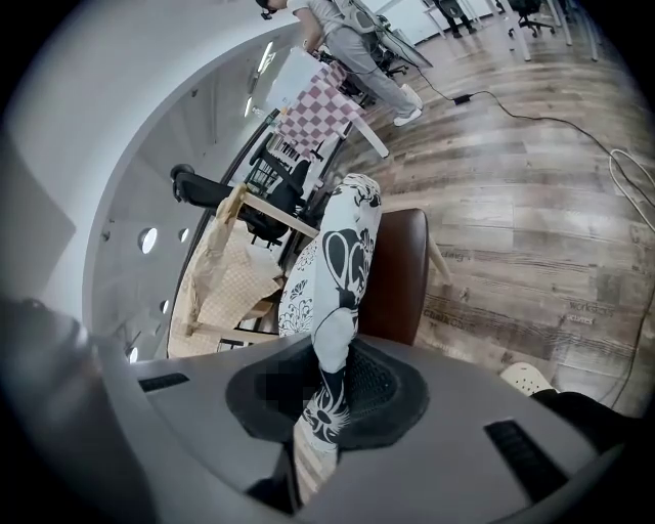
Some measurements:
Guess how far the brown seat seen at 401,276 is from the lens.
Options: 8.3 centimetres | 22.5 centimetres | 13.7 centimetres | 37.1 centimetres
22.5 centimetres
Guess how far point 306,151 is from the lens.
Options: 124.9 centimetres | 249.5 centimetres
124.9 centimetres
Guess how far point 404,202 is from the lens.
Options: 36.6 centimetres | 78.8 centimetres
78.8 centimetres
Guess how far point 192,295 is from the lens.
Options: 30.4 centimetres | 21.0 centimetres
30.4 centimetres
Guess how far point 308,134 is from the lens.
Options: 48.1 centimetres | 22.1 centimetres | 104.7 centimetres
104.7 centimetres
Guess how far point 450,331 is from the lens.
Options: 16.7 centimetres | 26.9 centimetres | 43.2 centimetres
43.2 centimetres
